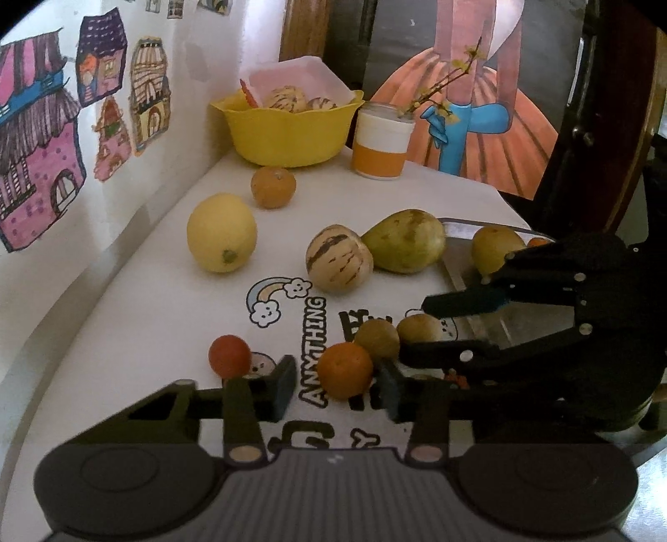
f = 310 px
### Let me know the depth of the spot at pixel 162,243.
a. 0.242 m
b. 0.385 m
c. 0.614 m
a. 0.242 m

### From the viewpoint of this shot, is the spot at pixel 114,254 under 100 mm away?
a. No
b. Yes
a. No

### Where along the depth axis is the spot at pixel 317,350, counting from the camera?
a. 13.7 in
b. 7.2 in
b. 7.2 in

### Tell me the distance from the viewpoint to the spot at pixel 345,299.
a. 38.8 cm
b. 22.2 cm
b. 22.2 cm

